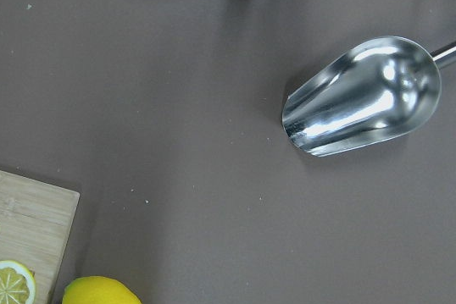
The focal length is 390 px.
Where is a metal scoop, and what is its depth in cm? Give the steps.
Position in the image: (380, 91)
Endpoints: (358, 46), (386, 140)
Apparent size = √((386 − 358)² + (140 − 46)²) = 98 px
Actual size ≈ 9.7 cm
Depth = focal length × actual size ÷ apparent size = 390 × 9.7 ÷ 98 = 38.6 cm
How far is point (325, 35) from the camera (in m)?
0.42
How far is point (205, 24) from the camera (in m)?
0.43
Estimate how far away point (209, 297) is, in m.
0.40
